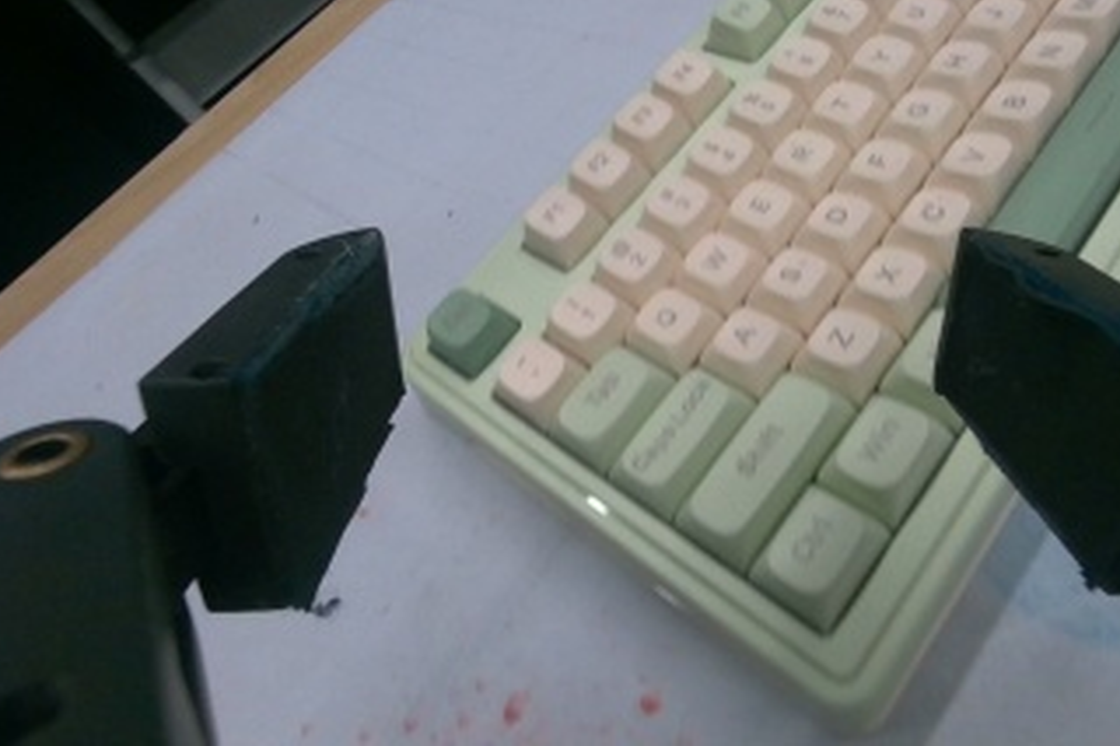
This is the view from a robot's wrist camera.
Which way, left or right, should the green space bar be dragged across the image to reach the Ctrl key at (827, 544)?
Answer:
left
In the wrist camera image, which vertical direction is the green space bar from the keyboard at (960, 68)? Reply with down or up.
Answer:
down
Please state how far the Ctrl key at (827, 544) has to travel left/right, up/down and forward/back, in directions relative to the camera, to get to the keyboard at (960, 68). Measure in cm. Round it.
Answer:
right by 5 cm, up by 11 cm and forward by 5 cm
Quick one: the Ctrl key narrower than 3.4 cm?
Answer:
yes
